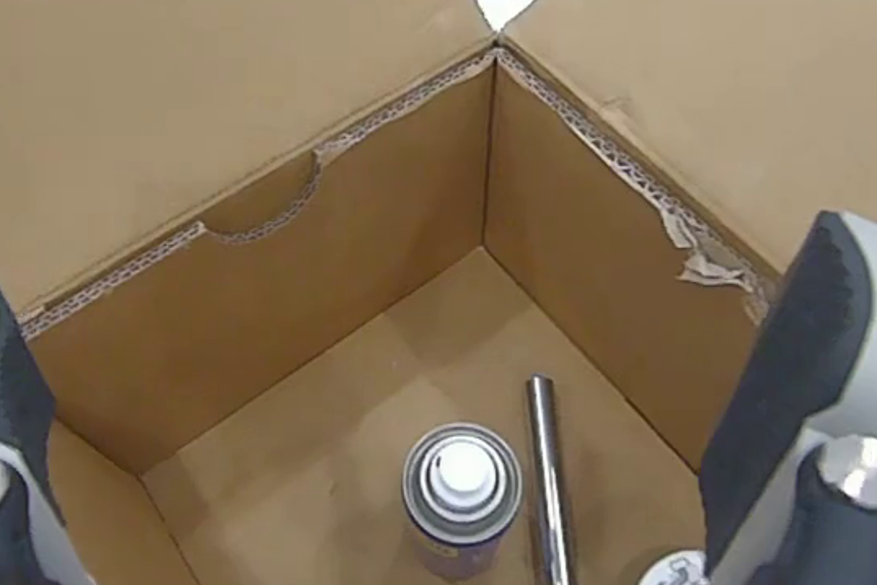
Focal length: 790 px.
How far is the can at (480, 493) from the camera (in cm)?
29.5
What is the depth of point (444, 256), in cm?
41.9
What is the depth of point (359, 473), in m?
0.38
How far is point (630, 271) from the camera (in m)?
0.32
